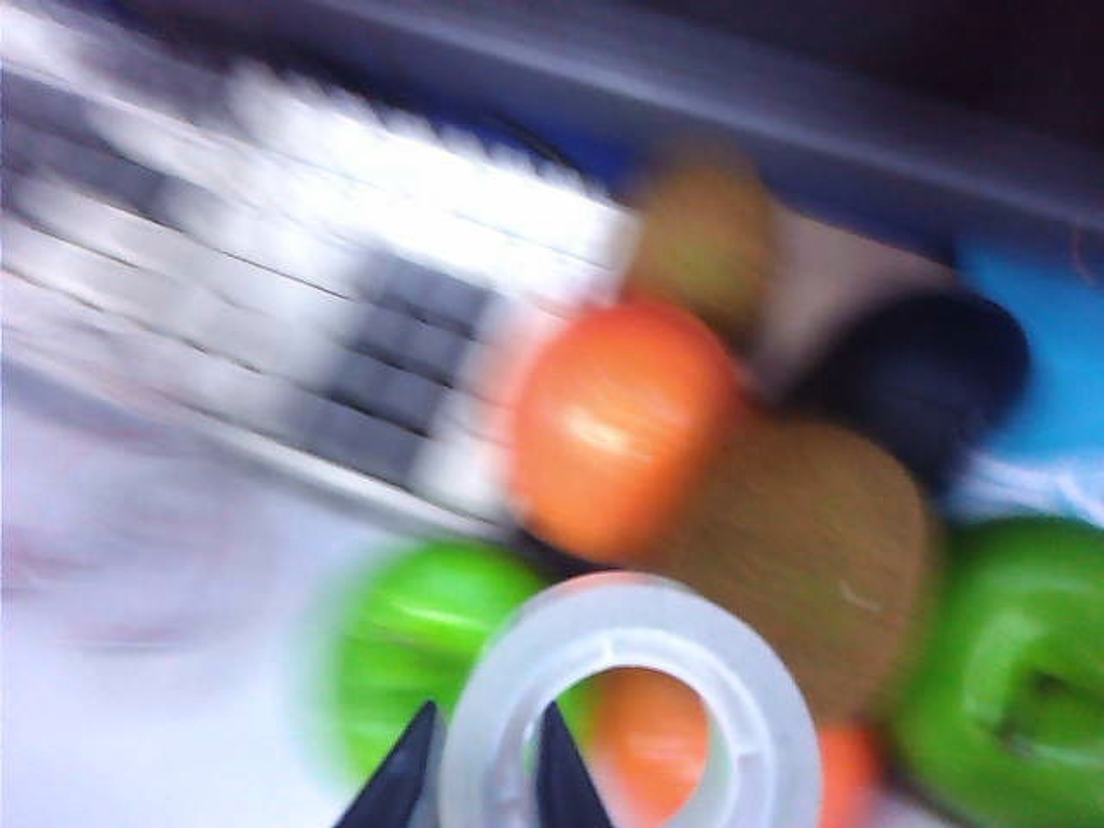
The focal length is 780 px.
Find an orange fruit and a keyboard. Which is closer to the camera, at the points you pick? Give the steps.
Orange fruit: pixel (627, 401), depth: about 21.1 cm
Keyboard: pixel (263, 254), depth: about 29.5 cm
Compare the depths: 21.1 < 29.5
Closer: orange fruit
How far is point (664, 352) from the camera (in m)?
0.21
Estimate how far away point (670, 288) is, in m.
0.27
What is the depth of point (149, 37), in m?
0.33
